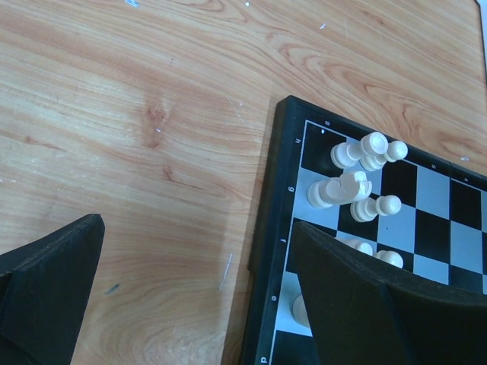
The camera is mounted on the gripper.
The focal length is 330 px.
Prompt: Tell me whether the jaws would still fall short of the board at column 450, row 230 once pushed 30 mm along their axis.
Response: Yes.

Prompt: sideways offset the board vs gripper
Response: Right 180 mm.

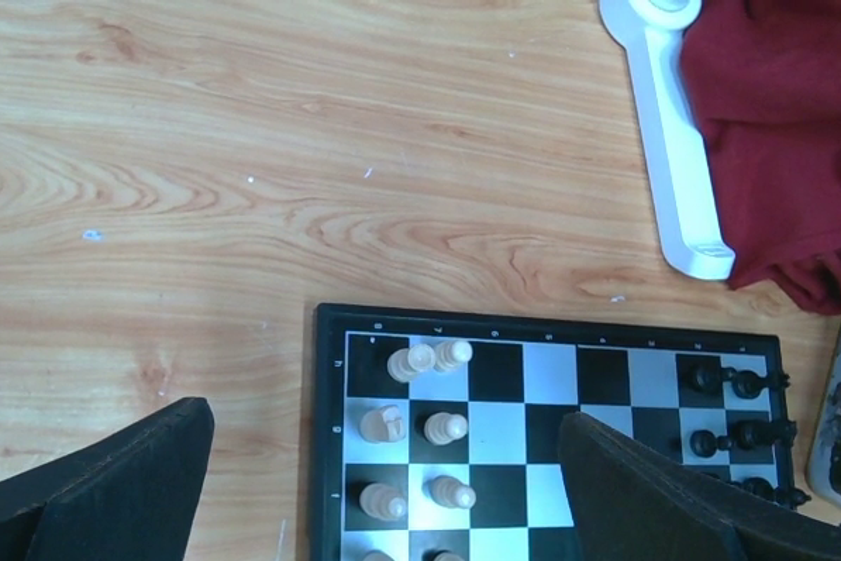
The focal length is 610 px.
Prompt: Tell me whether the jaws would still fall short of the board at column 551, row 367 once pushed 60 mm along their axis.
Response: Yes.

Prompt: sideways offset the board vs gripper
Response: Right 87 mm.

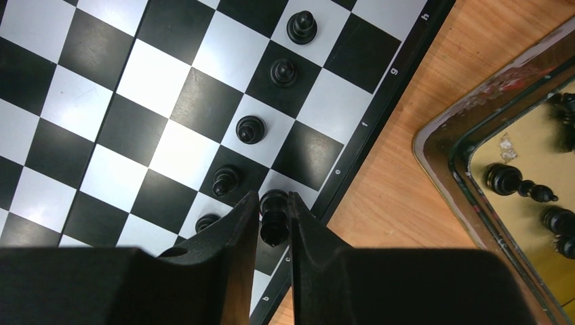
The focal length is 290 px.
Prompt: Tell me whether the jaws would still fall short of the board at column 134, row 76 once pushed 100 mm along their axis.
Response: No.

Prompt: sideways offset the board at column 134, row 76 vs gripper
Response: Left 76 mm.

